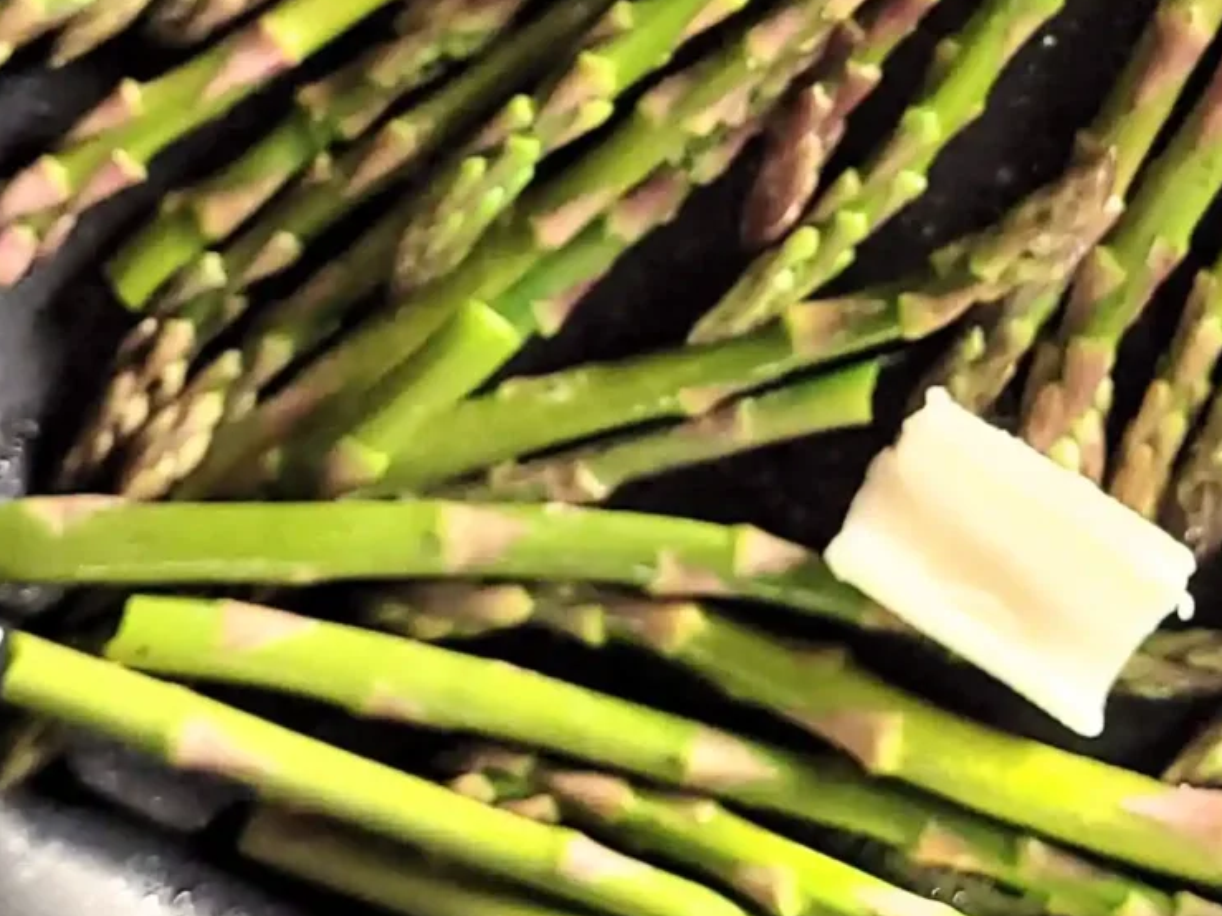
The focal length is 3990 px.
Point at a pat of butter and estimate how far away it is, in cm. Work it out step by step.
Location: (1011, 561)
Edge pixels: (870, 468), (1136, 645)
Size in the image = sqrt((1136 - 870)^2 + (645 - 468)^2) = 320 px
Actual size: about 3.6 cm
Depth = focal length * actual size / size in the image = 3990 * 3.6 / 320 = 44.9 cm
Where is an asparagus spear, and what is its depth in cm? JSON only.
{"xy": [700, 756], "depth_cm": 45.5}
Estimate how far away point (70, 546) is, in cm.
44.4
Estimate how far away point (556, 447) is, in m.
0.47
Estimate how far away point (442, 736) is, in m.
0.46
